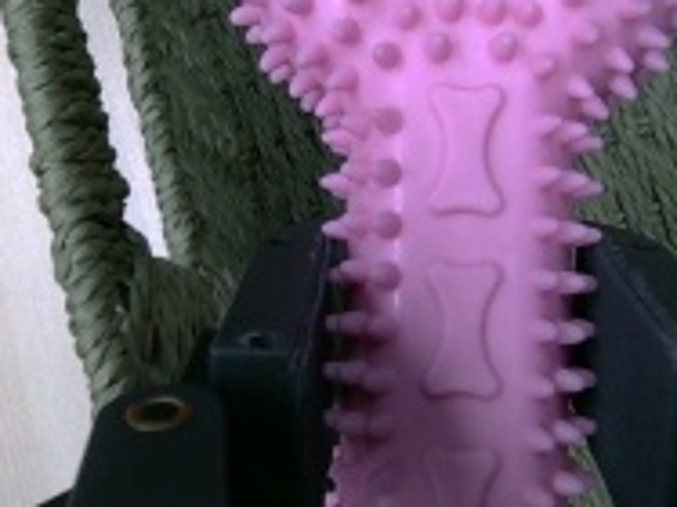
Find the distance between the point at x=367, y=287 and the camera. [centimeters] Looks like 8.1cm.
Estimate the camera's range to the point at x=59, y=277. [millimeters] 112mm.
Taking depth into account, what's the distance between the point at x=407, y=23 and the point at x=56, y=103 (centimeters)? approx 5.9cm
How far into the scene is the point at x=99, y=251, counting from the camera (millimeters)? It's about 113mm away.
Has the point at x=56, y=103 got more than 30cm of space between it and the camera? No.
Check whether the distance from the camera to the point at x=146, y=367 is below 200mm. Yes.
